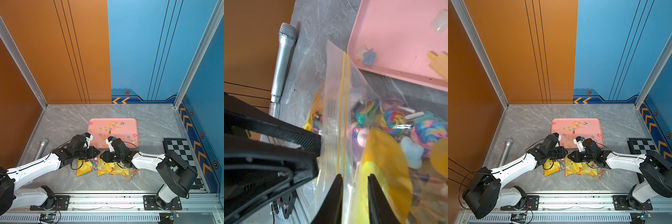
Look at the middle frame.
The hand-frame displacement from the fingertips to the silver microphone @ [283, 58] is 225 mm left, 46 mm up and 351 mm forward.
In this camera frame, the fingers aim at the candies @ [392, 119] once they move up.
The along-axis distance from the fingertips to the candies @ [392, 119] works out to 42 mm.
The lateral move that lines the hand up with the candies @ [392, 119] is 36 mm right.
